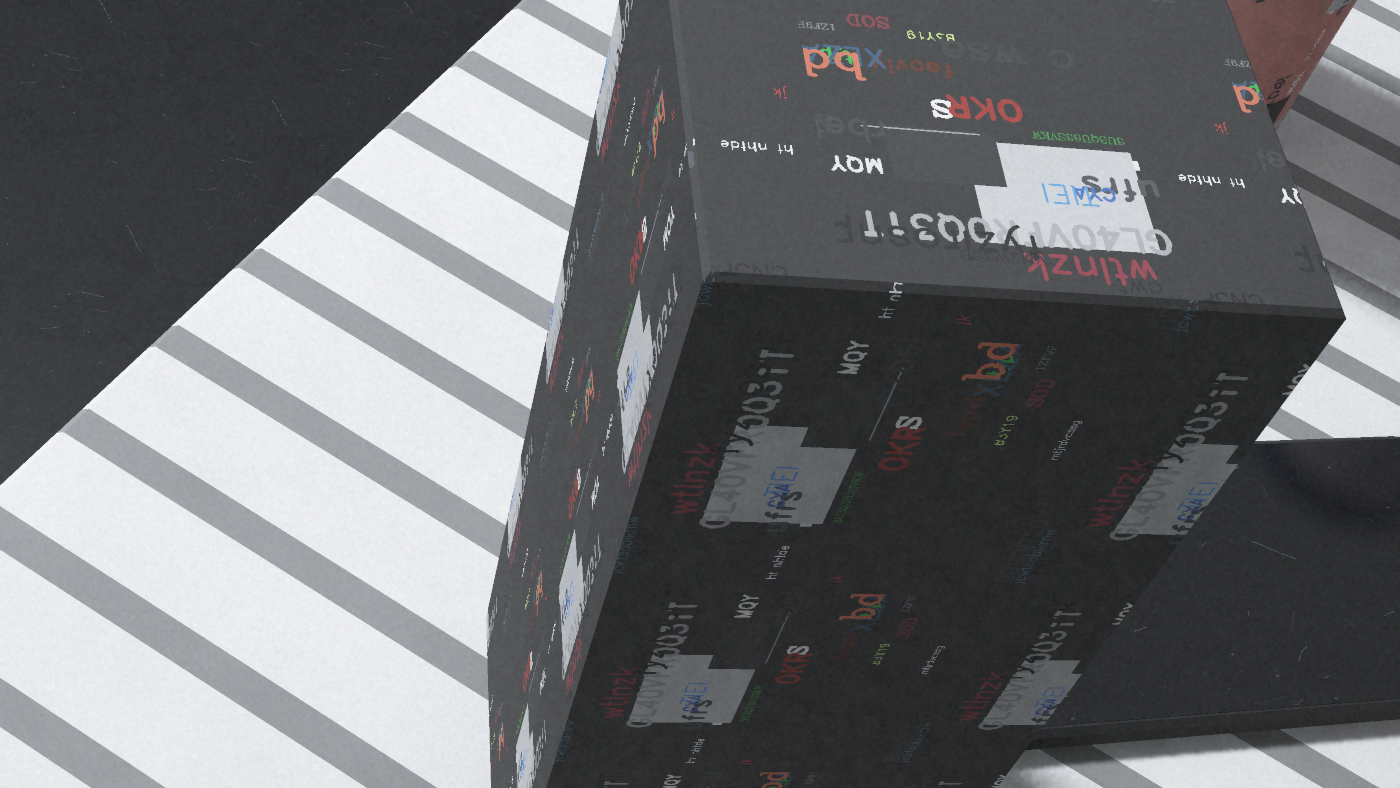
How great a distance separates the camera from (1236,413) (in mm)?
228

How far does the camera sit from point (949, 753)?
0.299 metres

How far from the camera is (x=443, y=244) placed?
45.2 cm

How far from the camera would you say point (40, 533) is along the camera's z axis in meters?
0.385

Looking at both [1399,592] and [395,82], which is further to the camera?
[395,82]

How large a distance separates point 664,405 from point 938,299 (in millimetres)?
34

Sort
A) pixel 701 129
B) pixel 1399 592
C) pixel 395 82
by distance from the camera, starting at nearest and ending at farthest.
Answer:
pixel 701 129 < pixel 1399 592 < pixel 395 82

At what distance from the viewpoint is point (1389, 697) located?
16.42 inches

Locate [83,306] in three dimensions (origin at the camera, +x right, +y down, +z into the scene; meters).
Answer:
(-0.516, -0.073, 1.574)

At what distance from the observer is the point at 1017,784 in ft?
1.296

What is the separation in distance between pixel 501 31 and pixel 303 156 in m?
1.267

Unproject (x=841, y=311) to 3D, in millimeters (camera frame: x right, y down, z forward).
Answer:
(15, -9, 205)

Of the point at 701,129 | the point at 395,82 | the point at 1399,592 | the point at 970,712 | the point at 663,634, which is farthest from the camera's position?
the point at 395,82

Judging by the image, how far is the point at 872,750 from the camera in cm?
29.5

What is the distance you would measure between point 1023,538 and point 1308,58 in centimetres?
29.2

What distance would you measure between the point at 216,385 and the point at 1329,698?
0.835 feet

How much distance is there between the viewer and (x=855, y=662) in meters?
0.271

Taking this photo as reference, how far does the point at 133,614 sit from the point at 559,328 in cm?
13.0

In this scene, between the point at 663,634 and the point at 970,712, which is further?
the point at 970,712

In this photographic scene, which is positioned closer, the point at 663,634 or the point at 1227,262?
the point at 1227,262

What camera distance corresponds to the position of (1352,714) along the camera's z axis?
415mm

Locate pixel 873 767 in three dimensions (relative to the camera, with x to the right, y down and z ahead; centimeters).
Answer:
(2.8, 6.0, 30.0)

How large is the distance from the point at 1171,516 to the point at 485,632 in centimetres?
18.3
